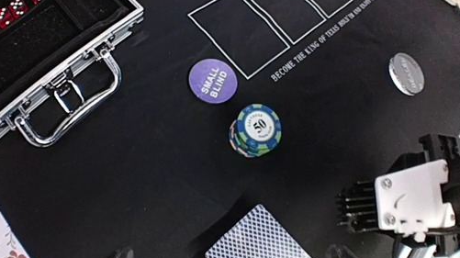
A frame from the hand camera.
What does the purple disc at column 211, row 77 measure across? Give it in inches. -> Around 1.8 in across.
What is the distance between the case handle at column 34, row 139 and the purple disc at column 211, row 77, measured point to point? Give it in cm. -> Roughly 17.3 cm.
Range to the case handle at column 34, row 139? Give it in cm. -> Around 22.7 cm.
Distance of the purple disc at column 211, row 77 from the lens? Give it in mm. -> That's 300 mm.
